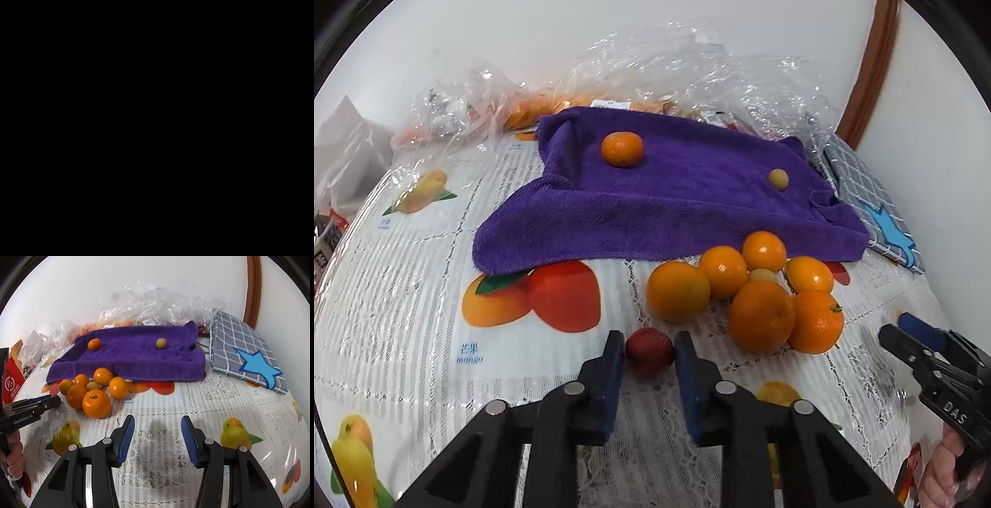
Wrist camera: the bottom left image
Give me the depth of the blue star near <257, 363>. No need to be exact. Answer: ~22 cm
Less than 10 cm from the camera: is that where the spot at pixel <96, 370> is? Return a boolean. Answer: false
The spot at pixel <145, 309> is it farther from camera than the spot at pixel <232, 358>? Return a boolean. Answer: true
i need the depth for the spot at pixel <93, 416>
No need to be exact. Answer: ~14 cm
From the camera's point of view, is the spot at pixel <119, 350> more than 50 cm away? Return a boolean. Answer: false
